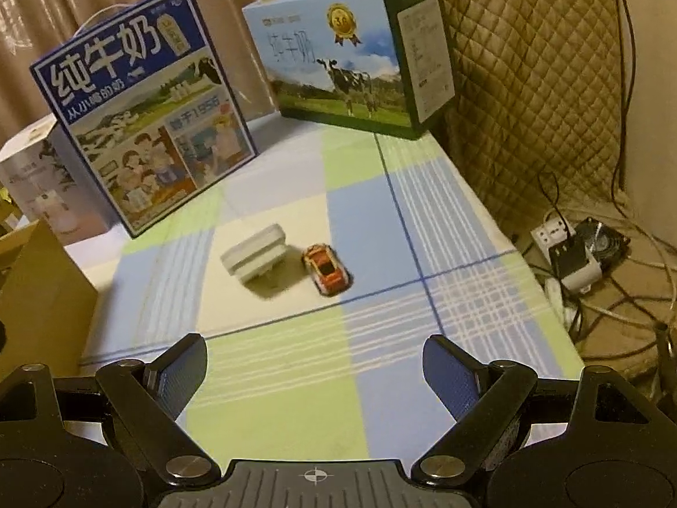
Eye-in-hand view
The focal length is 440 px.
Question: What's the z-distance of the quilted chair seen at [531, 69] from the camera? Use a full sentence.
Answer: The quilted chair seen at [531, 69] has a depth from the camera of 0.654 metres.

Question: will need to grip the small white case seen at [255, 260], how wide is it
Use a full sentence.
Answer: The small white case seen at [255, 260] measures 0.035 metres across.

Question: Camera-to-orange-and-white toy car seen at [326, 268] range? Use a full sentence.
Answer: The depth of the orange-and-white toy car seen at [326, 268] is 0.398 metres.

Question: Now determine: the open cardboard box seen at [26, 289] or the power strip seen at [583, 277], which is farther from the camera? Use a full sentence.
Answer: Comparing the open cardboard box seen at [26, 289] with the power strip seen at [583, 277], the object at greater depth is the power strip.

